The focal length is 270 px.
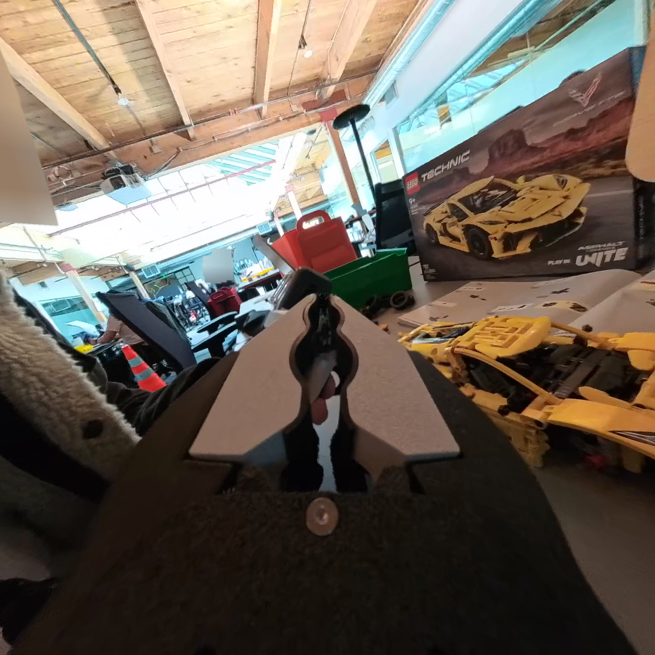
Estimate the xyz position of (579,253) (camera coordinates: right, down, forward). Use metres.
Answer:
(0.384, -0.112, 0.419)

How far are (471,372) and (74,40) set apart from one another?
4426 mm

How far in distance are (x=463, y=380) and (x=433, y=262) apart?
0.49 m

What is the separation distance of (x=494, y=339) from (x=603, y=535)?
0.426 ft

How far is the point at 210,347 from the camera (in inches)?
41.67

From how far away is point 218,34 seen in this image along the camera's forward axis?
317.5 centimetres

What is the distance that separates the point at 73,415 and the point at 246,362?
22.6 centimetres

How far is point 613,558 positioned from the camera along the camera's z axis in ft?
0.44

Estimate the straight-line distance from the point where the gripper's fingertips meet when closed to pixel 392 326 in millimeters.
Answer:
390

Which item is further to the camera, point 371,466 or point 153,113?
point 153,113

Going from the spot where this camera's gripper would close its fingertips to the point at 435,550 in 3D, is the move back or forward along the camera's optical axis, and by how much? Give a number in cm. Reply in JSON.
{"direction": "back", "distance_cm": 10.7}

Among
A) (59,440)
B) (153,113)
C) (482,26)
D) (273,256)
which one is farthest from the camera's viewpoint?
(153,113)

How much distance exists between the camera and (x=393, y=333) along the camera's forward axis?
1.603 feet

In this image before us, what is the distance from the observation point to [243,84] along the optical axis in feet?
13.56

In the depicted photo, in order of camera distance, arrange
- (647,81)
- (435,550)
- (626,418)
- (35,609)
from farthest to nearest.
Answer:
1. (647,81)
2. (35,609)
3. (626,418)
4. (435,550)

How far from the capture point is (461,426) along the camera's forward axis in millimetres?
70

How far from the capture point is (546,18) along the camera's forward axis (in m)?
3.17

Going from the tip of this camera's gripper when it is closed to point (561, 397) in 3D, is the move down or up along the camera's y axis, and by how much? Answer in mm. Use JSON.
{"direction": "down", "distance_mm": 61}

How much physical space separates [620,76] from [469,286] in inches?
12.43

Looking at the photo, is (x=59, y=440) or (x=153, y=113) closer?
(x=59, y=440)

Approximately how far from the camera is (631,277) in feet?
1.10

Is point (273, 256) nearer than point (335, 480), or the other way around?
point (335, 480)

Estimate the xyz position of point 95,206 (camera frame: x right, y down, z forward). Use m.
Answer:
(-4.026, -2.088, 4.758)

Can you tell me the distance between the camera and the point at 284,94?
15.580 feet

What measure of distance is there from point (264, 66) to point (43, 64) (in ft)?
7.63

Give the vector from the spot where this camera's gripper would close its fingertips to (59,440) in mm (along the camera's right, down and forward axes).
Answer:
(-207, 103, 60)

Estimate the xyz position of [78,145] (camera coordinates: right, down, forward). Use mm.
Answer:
(-3483, -2551, 3852)
